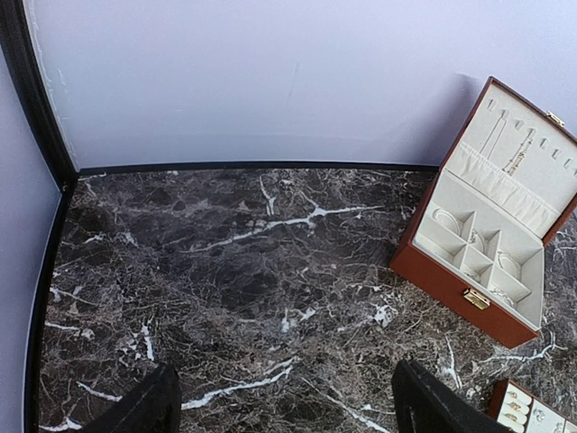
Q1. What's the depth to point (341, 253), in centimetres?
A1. around 38.9 centimetres

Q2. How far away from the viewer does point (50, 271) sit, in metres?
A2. around 0.305 metres

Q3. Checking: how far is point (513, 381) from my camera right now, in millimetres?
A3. around 299 millimetres

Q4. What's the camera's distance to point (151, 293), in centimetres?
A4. around 31.7 centimetres

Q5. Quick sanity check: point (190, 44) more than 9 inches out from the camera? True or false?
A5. true

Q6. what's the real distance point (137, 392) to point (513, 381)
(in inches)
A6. around 18.1 inches

